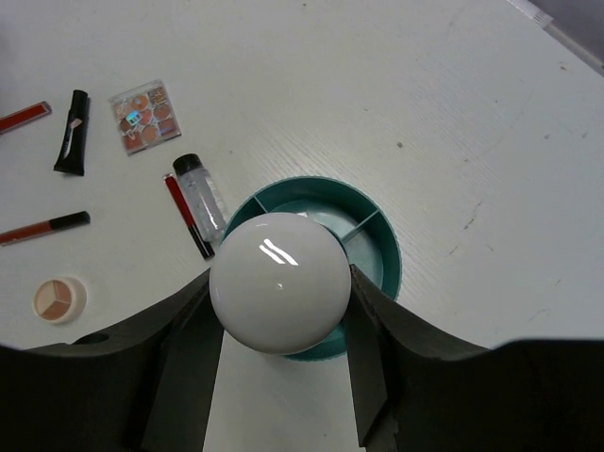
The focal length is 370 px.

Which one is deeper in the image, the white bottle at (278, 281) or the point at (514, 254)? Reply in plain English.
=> Of the pair the point at (514, 254) and the white bottle at (278, 281), the one farther out is the point at (514, 254).
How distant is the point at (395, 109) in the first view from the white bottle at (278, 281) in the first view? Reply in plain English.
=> As the crow flies, the white bottle at (278, 281) in the first view to the point at (395, 109) in the first view is 14.2 inches.
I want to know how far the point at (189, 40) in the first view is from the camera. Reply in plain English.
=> Seen from the camera, the point at (189, 40) in the first view lies at a depth of 17.2 inches.
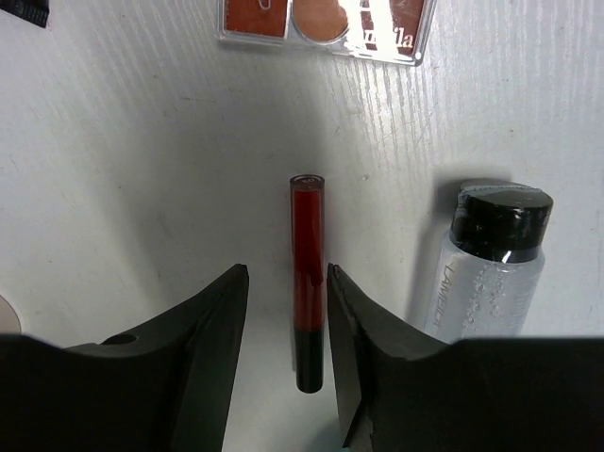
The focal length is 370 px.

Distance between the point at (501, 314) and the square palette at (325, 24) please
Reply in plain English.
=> Straight-line distance, the point at (501, 314) to the square palette at (325, 24): 4.6 inches.
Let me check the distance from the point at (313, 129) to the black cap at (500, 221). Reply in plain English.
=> The distance separating the point at (313, 129) and the black cap at (500, 221) is roughly 2.8 inches.
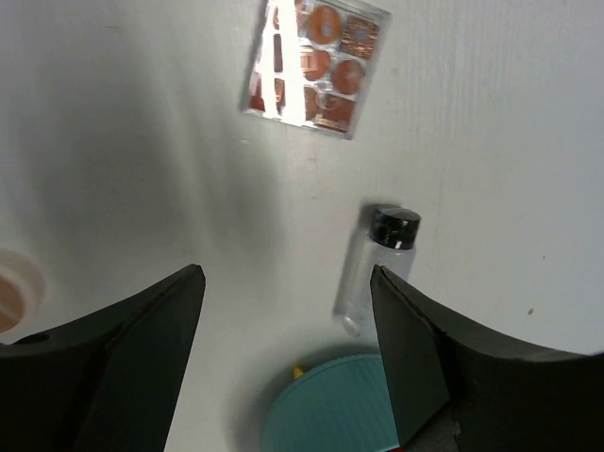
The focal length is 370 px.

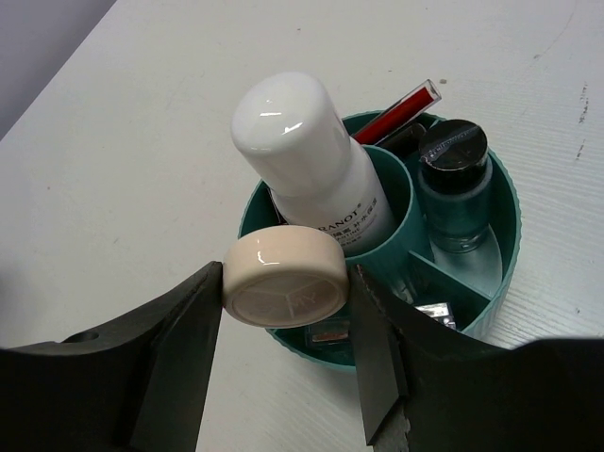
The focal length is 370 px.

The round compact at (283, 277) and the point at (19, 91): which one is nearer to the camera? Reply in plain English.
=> Between the point at (19, 91) and the round compact at (283, 277), the nearer to the camera turns out to be the round compact at (283, 277).
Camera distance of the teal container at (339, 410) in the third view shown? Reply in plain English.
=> The picture puts the teal container at (339, 410) in the third view shown at a depth of 9.1 inches.
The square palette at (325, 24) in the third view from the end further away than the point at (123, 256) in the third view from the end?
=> No
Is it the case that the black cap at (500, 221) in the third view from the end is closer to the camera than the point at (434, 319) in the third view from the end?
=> Yes
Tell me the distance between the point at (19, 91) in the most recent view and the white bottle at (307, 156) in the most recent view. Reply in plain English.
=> The distance of the point at (19, 91) in the most recent view from the white bottle at (307, 156) in the most recent view is about 32.3 inches.
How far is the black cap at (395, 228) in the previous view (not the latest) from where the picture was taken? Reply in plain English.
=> The depth of the black cap at (395, 228) in the previous view (not the latest) is 8.9 inches.
